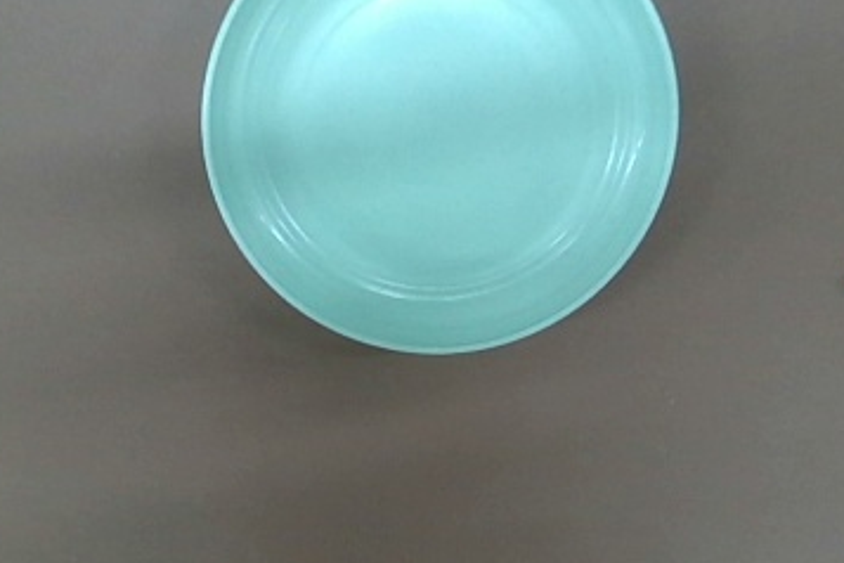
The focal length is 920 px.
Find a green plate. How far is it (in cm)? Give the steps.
Pixel: (440, 105)
Opposite edges: (204, 115), (677, 115)
Apparent size = 677 − 204 = 473 px
Physical size ≈ 19.6 cm
Distance = focal length × physical size / apparent size = 920 × 19.6 / 473 = 38.1 cm
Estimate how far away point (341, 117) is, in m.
0.40
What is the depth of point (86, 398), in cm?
44.3
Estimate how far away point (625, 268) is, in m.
0.43
